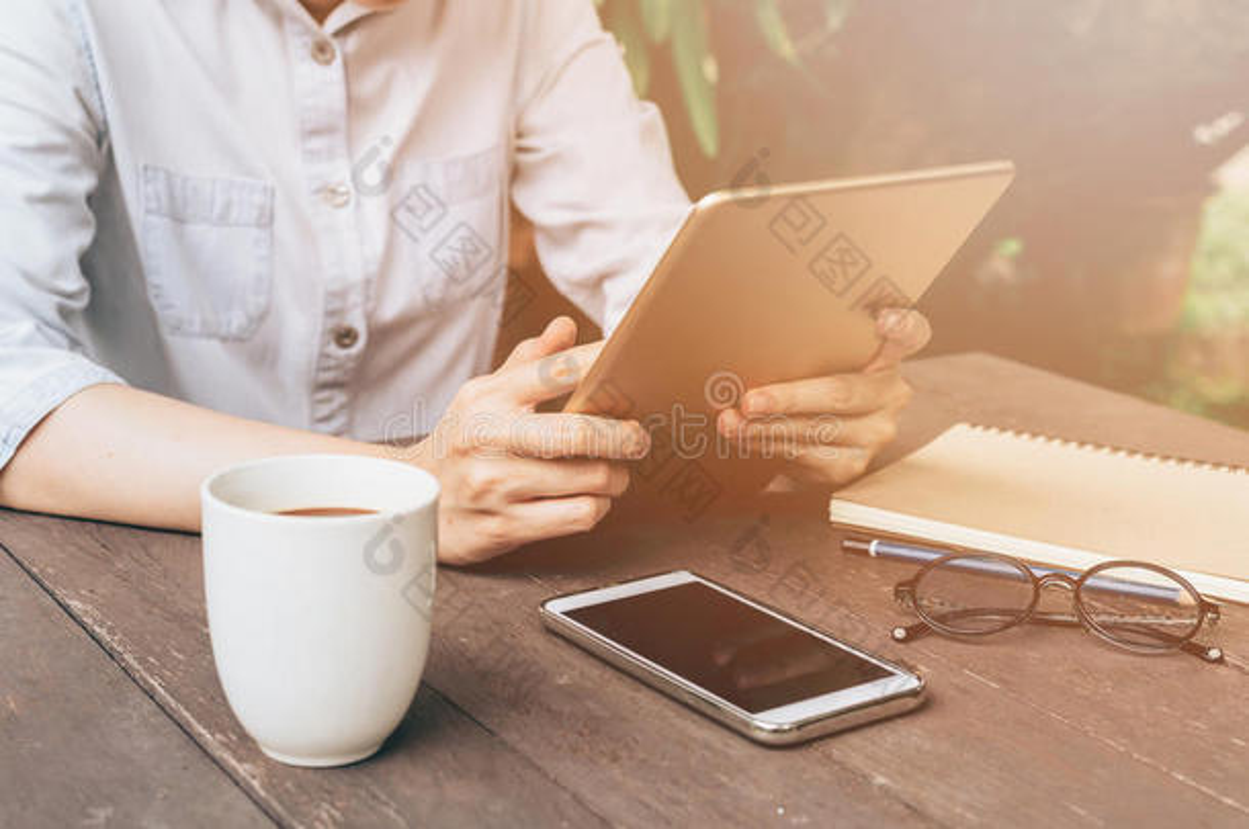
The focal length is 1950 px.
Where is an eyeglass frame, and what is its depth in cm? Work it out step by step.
Pixel: (1059, 621)
Endpoints: (895, 592), (1219, 617)
Span in pixels = sqrt((1219 - 895)^2 + (617 - 592)^2) = 325 px
Real span ≈ 13.6 cm
Depth = focal length * real span / span in pixels = 1950 * 13.6 / 325 = 81.6 cm
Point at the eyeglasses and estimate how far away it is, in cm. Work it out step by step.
Pixel: (1094, 594)
Endpoints: (893, 590), (1217, 615)
Span in pixels = sqrt((1217 - 893)^2 + (615 - 590)^2) = 325 px
Real span ≈ 13.7 cm
Depth = focal length * real span / span in pixels = 1950 * 13.7 / 325 = 82.2 cm
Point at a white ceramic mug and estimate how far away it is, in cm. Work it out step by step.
Pixel: (320, 598)
Endpoints: (320, 455), (320, 762)
Span in pixels = 762 - 455 = 307 px
Real span ≈ 10.3 cm
Depth = focal length * real span / span in pixels = 1950 * 10.3 / 307 = 65.4 cm
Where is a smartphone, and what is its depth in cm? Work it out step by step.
Pixel: (734, 658)
Endpoints: (549, 600), (914, 707)
Span in pixels = sqrt((914 - 549)^2 + (707 - 600)^2) = 380 px
Real span ≈ 14.5 cm
Depth = focal length * real span / span in pixels = 1950 * 14.5 / 380 = 74.4 cm
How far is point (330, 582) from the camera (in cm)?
64.2
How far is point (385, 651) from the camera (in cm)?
66.1
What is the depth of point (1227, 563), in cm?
85.4
